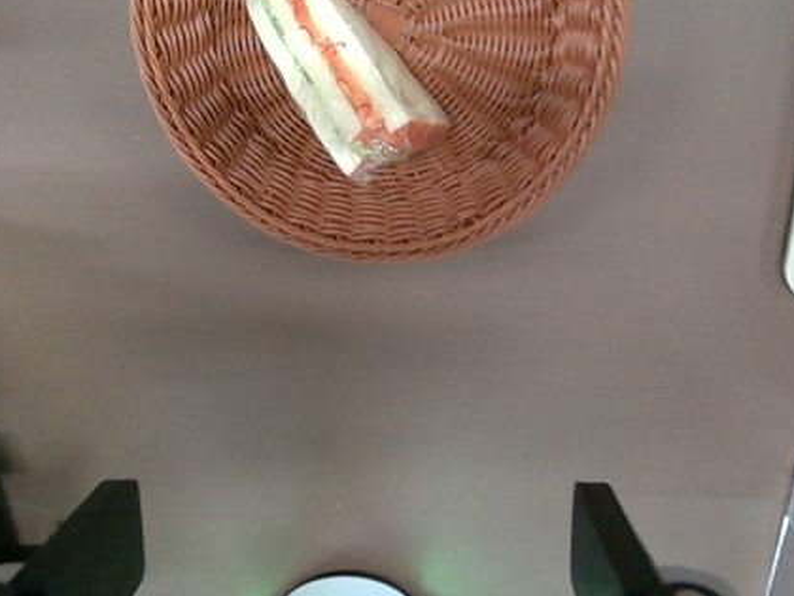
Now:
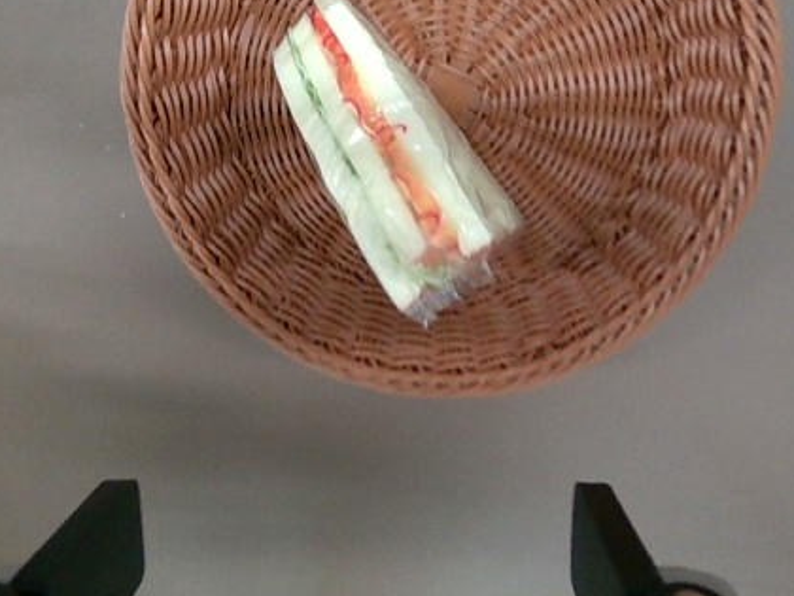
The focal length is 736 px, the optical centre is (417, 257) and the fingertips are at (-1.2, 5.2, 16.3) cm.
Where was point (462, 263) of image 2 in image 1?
[388, 137]
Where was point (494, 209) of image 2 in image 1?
[416, 104]
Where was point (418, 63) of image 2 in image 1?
out of view
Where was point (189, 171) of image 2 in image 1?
[188, 94]
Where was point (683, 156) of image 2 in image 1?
[568, 61]
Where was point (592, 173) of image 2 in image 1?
[502, 80]
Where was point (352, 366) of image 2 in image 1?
[323, 241]
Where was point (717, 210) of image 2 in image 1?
[591, 101]
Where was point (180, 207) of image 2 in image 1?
[182, 121]
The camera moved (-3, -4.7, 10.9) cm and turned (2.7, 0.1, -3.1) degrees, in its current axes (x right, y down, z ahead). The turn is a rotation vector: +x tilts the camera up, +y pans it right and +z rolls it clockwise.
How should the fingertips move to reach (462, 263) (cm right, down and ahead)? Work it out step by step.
Same point in image 1: (388, 137)
Lens distortion: small
With the camera's turn undone = (388, 137) rotated by (-2.7, -0.1, 3.1) degrees = (392, 171)
Parallax in y = 171 - 263 = -92 px
Pixels from centre = 171 - 257 = -86 px
Depth = (focal length * move down - pixels from centre * move ahead) / parallax = (736 * (-4.7) - (-86) * 10.9) / (-92) = (-3459.2 - (-937.4)) / (-92) = -2521.8 / (-92) = 27.4 cm
Right of the camera = (x - centre x) * depth / focal length = (462 - 417) * 27.4 / 736 = 1.7 cm
Down from the camera = (y - centre y) * depth / focal length = (263 - 257) * 27.4 / 736 = 0.2 cm
From the fingertips = (right, down, depth) - fingertips = (1.7, 0.2, 27.4) - (-1.2, 5.2, 16.3) = (2.9, -5.0, 11.1) cm
Would closing now pinch that exact spot? no
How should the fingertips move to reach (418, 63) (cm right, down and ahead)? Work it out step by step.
Same point in image 1: out of view, so can't triangulate
Depth by eye ~ 35.9 cm
Right of the camera = (x - centre x) * depth / focal length = (418 - 417) * 35.9 / 736 = 0.0 cm
Down from the camera = (y - centre y) * depth / focal length = (63 - 257) * 35.9 / 736 = -9.5 cm
From the fingertips = (right, down, depth) - fingertips = (0.0, -9.5, 35.9) - (-1.2, 5.2, 16.3) = (1.2, -14.7, 19.6) cm
Would closing now pinch that exact spot? no
